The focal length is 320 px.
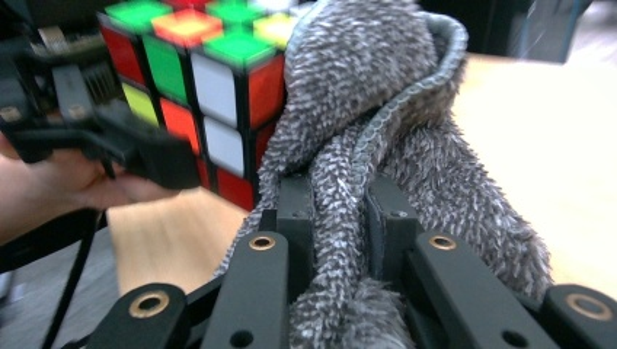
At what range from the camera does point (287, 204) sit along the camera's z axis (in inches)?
3.16

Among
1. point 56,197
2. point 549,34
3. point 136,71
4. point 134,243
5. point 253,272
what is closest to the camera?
point 253,272

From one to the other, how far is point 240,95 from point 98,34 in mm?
117

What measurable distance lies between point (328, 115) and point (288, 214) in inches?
1.57

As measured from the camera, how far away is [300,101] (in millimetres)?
98

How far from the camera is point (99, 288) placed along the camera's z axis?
1.170 metres

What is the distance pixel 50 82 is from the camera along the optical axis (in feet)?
0.485

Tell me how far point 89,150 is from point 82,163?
0.076 m

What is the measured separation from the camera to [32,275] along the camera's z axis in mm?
1298

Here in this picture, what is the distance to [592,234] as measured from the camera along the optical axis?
0.211 meters

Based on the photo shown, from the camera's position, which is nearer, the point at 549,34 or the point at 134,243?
the point at 134,243

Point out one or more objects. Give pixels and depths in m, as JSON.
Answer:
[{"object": "grey cloth", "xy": [379, 115], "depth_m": 0.092}]

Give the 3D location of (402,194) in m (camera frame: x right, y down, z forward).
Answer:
(0.026, 0.005, 0.086)

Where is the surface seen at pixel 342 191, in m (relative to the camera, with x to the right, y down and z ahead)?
(0.010, 0.004, 0.085)

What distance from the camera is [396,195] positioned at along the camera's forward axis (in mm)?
85

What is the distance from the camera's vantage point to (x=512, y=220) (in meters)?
0.094

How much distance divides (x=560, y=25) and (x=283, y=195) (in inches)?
78.26
